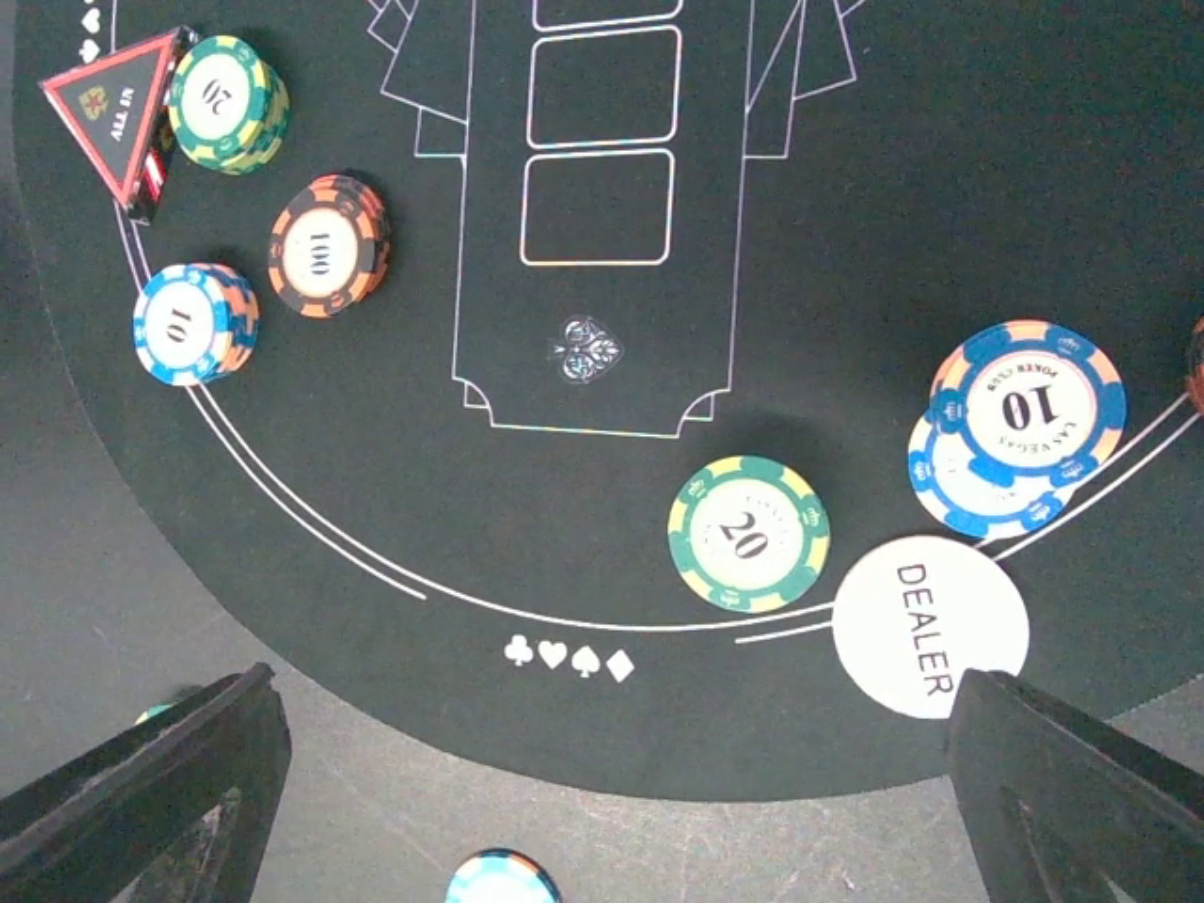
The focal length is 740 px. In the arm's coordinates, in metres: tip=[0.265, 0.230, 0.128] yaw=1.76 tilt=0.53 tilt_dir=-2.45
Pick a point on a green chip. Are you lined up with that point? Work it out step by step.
Green chip: pixel (749, 537)
Spot straight below the gripper: (714, 585)
Offset right in the picture: about 0.009 m
Offset up in the picture: about 0.013 m
Picture right, in the arm's axes = (cos(yaw), sin(yaw)) = (cos(1.76), sin(1.76)) = (-0.188, 0.982)
Picture up, in the arm's axes = (-sin(yaw), cos(yaw)) = (-0.982, -0.188)
Move = offset right * picture right + offset up * picture up = 0.009 * (-0.188, 0.982) + 0.013 * (-0.982, -0.188) = (-0.014, 0.006) m
Target = tip + move = (0.265, 0.230) + (-0.014, 0.006) = (0.251, 0.236) m
Length of the move = sqrt((-0.014)^2 + 0.006^2) = 0.015 m
Lined up (within 0.02 m)? 0.015 < 0.02, so yes
